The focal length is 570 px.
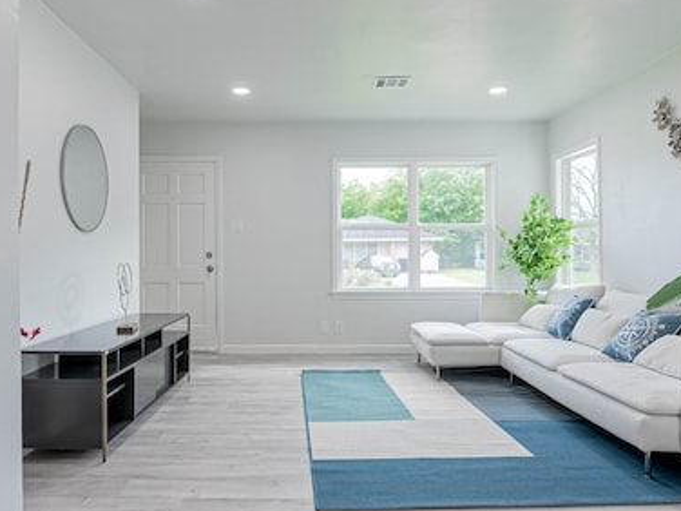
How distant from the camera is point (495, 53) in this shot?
4239mm

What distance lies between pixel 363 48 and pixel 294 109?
1824 mm

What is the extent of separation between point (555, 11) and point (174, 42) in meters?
2.42

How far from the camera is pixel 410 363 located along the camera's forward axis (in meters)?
5.74

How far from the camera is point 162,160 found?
6.16 m

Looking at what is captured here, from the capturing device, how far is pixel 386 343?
6339 mm

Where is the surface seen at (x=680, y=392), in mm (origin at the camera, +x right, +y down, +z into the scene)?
(1656, 672, 2940)

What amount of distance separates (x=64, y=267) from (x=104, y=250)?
0.68 m

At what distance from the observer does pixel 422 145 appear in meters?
6.39

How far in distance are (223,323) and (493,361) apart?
9.37ft

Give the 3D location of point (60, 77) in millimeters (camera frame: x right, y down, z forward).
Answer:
(-1760, -1120, 3477)

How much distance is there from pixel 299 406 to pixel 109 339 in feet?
4.78

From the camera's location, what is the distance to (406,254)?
646cm

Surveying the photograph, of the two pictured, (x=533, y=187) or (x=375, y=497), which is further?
(x=533, y=187)

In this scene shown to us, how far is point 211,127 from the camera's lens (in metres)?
6.21

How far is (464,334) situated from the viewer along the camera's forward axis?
5055 millimetres

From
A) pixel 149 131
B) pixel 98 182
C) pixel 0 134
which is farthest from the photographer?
pixel 149 131

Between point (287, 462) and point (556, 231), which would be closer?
point (287, 462)

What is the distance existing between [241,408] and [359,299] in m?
2.56

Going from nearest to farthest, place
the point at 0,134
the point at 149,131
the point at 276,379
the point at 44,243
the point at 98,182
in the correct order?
the point at 0,134, the point at 44,243, the point at 98,182, the point at 276,379, the point at 149,131

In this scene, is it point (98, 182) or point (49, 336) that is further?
point (98, 182)

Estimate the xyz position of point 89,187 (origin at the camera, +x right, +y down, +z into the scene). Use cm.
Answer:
(-176, -47, 388)

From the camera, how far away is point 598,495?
8.70 ft
